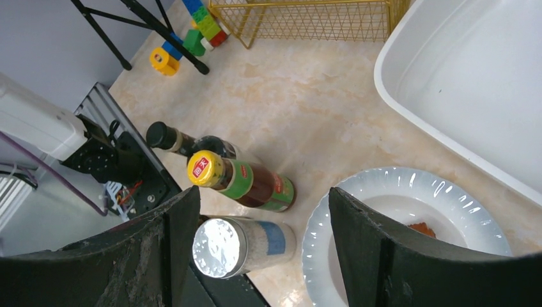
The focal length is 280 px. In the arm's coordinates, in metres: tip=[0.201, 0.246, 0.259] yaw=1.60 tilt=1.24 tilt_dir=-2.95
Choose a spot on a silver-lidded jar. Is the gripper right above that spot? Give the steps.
Silver-lidded jar: at (240, 240)
Spot straight below the gripper: (344, 227)
Gap right in the image ~ -0.074 m
Gap up in the image ~ -0.020 m
Image right, in the arm's axes = (cos(yaw), sin(yaw)) = (cos(1.60), sin(1.60)) = (-0.029, 1.000)
Image up, in the arm's axes = (-sin(yaw), cos(yaw)) = (-1.000, -0.029)
Move = gap right * image right + gap up * image up = -0.074 * (-0.029, 1.000) + (-0.020) * (-1.000, -0.029) = (0.022, -0.073) m
Goal = tip + move = (0.201, 0.246) + (0.022, -0.073) = (0.223, 0.173) m
Distance to move = sqrt(0.022**2 + (-0.073)**2) = 0.076 m
Lined up (within 0.02 m)? 0.076 >= 0.02, so no
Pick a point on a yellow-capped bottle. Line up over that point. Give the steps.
Yellow-capped bottle: at (247, 182)
Spot straight below the gripper: (344, 227)
Gap right in the image ~ -0.072 m
Gap up in the image ~ 0.037 m
Image right, in the arm's axes = (cos(yaw), sin(yaw)) = (cos(1.60), sin(1.60)) = (-0.029, 1.000)
Image up, in the arm's axes = (-sin(yaw), cos(yaw)) = (-1.000, -0.029)
Move = gap right * image right + gap up * image up = -0.072 * (-0.029, 1.000) + 0.037 * (-1.000, -0.029) = (-0.035, -0.073) m
Goal = tip + move = (0.201, 0.246) + (-0.035, -0.073) = (0.166, 0.173) m
Distance to move = sqrt((-0.035)**2 + (-0.073)**2) = 0.081 m
Lined up to begin with (within 0.02 m)? 0.081 >= 0.02, so no
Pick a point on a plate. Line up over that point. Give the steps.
Plate: at (383, 182)
Spot straight below the gripper: (344, 227)
Gap right in the image ~ 0.056 m
Gap up in the image ~ 0.046 m
Image right, in the arm's axes = (cos(yaw), sin(yaw)) = (cos(1.60), sin(1.60)) = (-0.029, 1.000)
Image up, in the arm's axes = (-sin(yaw), cos(yaw)) = (-1.000, -0.029)
Move = gap right * image right + gap up * image up = 0.056 * (-0.029, 1.000) + 0.046 * (-1.000, -0.029) = (-0.048, 0.055) m
Goal = tip + move = (0.201, 0.246) + (-0.048, 0.055) = (0.153, 0.301) m
Distance to move = sqrt((-0.048)**2 + 0.055**2) = 0.073 m
Lined up to begin with (within 0.02 m)? 0.073 >= 0.02, so no
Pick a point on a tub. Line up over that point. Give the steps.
Tub: at (473, 77)
Spot straight below the gripper: (344, 227)
Gap right in the image ~ 0.177 m
Gap up in the image ~ 0.176 m
Image right, in the arm's axes = (cos(yaw), sin(yaw)) = (cos(1.60), sin(1.60)) = (-0.029, 1.000)
Image up, in the arm's axes = (-sin(yaw), cos(yaw)) = (-1.000, -0.029)
Move = gap right * image right + gap up * image up = 0.177 * (-0.029, 1.000) + 0.176 * (-1.000, -0.029) = (-0.181, 0.172) m
Goal = tip + move = (0.201, 0.246) + (-0.181, 0.172) = (0.020, 0.418) m
Distance to move = sqrt((-0.181)**2 + 0.172**2) = 0.250 m
Lined up to begin with (within 0.02 m)? 0.250 >= 0.02, so no
